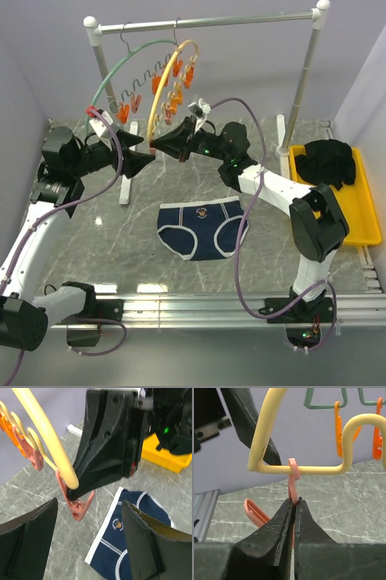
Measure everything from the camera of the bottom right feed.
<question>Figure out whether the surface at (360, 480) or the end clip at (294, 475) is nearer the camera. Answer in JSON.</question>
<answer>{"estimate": "end clip at (294, 475)"}</answer>
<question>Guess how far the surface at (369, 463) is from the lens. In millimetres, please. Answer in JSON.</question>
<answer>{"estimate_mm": 675}</answer>
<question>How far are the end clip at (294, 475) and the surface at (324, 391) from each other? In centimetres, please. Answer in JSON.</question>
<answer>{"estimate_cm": 52.0}</answer>
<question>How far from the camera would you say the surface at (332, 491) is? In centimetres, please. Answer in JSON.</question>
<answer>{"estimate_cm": 61.9}</answer>
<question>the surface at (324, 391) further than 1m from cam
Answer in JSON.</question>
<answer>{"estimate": false}</answer>
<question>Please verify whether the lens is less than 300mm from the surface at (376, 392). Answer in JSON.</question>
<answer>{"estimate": false}</answer>
